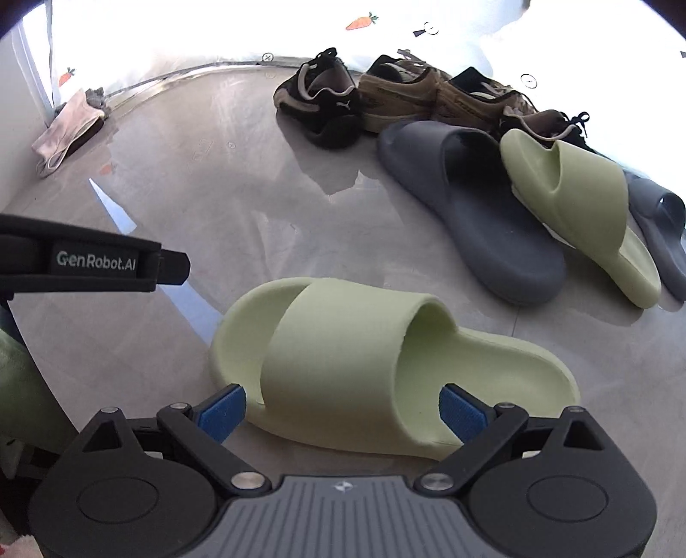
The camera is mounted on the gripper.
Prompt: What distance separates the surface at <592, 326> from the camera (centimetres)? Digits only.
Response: 24.3

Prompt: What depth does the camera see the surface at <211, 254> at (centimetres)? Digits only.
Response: 27.7

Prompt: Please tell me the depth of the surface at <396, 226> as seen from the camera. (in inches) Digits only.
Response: 11.6

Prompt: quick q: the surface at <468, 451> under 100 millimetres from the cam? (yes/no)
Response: yes

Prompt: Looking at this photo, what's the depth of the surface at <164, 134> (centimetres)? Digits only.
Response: 41.2

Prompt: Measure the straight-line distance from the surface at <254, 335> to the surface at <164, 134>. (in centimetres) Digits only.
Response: 43.1

